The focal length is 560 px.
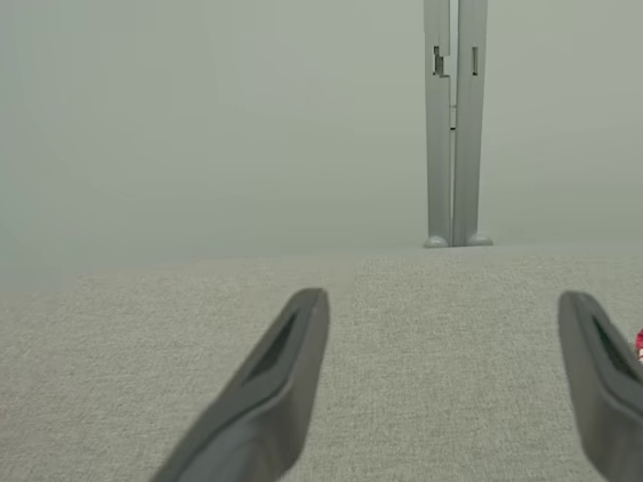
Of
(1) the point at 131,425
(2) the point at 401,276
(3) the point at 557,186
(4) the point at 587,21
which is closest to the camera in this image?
(1) the point at 131,425

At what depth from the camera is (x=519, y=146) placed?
0.756 metres

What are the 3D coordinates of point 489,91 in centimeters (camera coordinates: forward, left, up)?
(73.1, -22.3, 20.1)

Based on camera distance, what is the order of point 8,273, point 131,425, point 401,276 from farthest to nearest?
point 8,273 → point 401,276 → point 131,425

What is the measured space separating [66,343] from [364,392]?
0.216 m

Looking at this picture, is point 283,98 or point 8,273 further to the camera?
point 8,273

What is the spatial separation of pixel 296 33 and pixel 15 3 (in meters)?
0.325

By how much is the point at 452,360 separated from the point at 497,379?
0.031 metres

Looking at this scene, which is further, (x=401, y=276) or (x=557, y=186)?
(x=557, y=186)

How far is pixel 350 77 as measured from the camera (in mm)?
737

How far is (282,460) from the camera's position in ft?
0.276

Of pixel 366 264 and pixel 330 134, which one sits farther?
pixel 330 134

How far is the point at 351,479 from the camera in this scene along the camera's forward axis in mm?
256

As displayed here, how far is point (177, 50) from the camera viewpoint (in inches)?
29.13

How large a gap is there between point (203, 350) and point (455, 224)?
20.73 inches

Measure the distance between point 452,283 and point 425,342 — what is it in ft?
0.271

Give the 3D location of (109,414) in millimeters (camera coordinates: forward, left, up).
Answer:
(324, 115, -96)

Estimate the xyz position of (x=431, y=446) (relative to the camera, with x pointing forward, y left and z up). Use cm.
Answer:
(26.5, -5.3, -10.1)

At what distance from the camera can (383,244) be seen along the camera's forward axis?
2.716 feet

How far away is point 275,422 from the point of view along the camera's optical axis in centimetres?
8.1

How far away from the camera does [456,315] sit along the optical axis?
36.9 centimetres

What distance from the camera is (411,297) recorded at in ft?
1.307

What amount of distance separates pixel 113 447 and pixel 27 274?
654 mm
